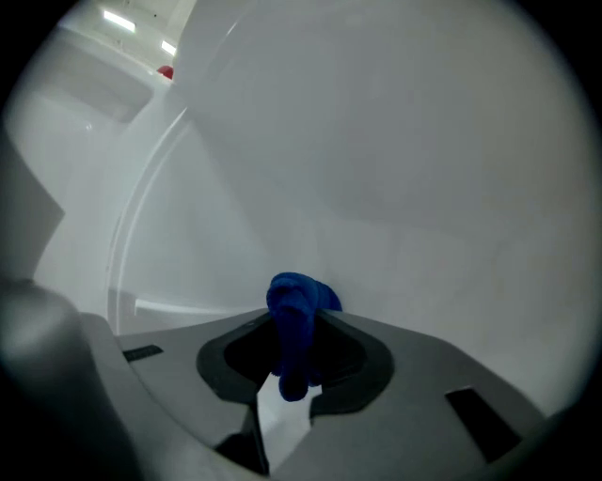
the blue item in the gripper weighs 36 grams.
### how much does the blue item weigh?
36 grams

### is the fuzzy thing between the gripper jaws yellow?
no, it's blue

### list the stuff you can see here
gripper jaws, blue soft item, white curved surface, small red object, lights

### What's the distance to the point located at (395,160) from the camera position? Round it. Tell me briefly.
5 inches.

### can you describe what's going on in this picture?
a wide fisheye view looks past a grey and black gripper at a smooth, curved white surface. a soft-looking blue item sits between the jaws. there's a small red thing and some bright lights up in the top left.

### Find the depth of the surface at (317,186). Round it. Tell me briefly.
The depth is 6 inches.

